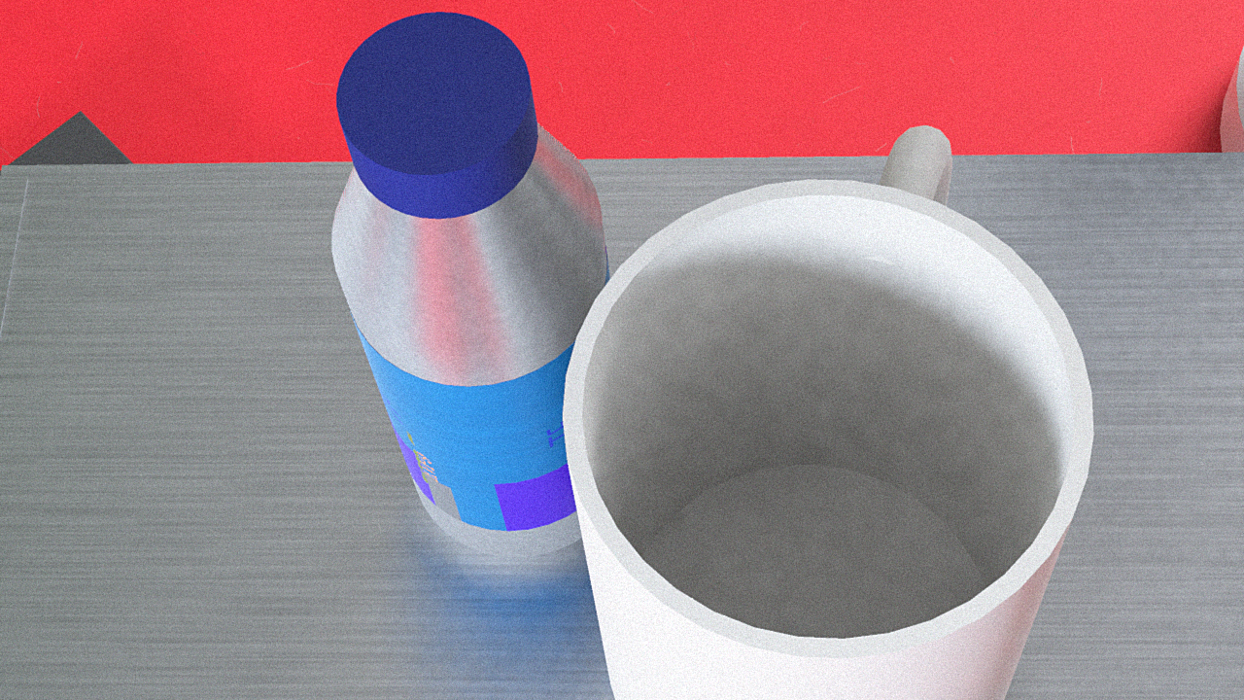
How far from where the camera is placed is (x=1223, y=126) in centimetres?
71.1

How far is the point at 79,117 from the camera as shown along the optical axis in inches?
27.09

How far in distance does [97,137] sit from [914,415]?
0.382 m

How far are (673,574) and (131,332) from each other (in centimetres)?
13.4

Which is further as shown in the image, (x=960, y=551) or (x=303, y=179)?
(x=303, y=179)

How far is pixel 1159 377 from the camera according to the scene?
0.437 m

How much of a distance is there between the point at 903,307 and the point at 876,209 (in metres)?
0.031

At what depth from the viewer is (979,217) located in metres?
0.457

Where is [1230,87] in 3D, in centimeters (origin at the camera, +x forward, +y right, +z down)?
(70.7, 21.0, -9.0)

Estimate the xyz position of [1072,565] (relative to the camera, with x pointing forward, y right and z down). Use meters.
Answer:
(0.419, 0.092, 0.044)

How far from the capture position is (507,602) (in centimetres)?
42.2

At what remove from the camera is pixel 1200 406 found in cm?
43.3

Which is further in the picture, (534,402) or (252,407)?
(252,407)

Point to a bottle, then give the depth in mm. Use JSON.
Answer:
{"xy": [467, 273], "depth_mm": 330}

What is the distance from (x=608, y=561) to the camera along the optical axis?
1.022ft

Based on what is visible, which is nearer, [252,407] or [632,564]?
[632,564]

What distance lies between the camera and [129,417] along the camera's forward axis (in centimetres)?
44.6
